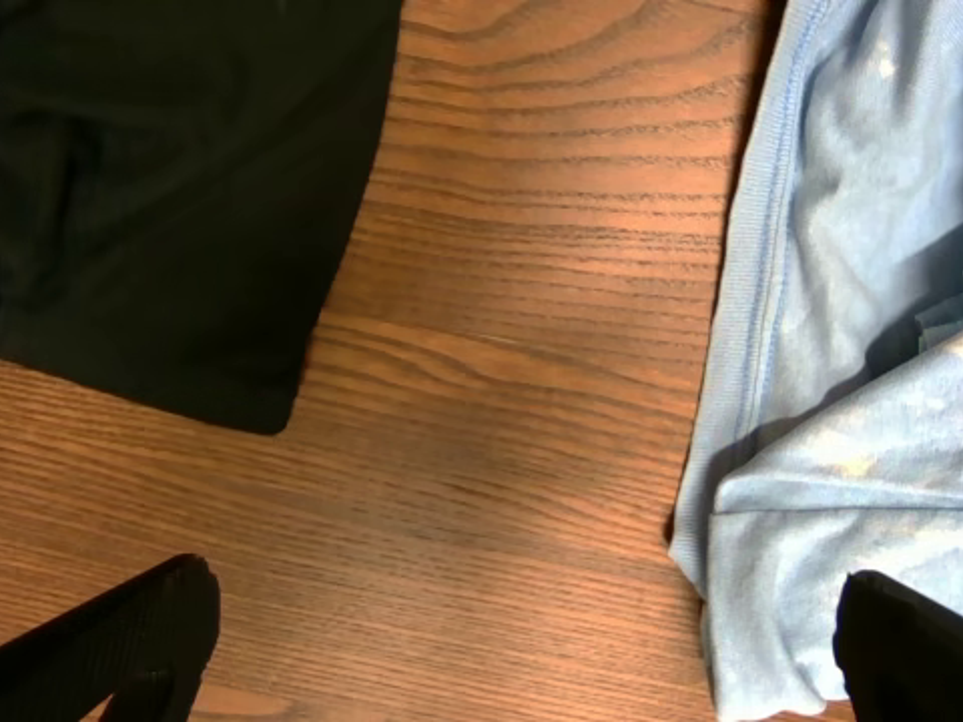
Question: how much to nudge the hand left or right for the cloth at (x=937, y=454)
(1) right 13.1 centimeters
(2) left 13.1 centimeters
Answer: 1

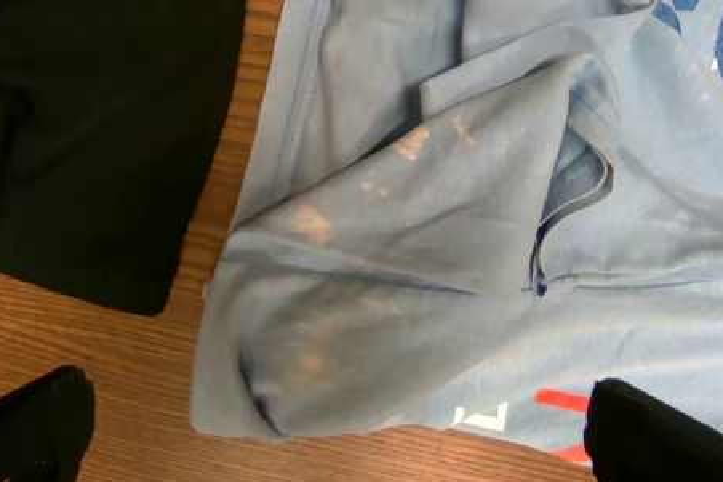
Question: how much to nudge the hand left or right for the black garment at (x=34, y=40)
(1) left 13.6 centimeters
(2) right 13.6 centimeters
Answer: 1

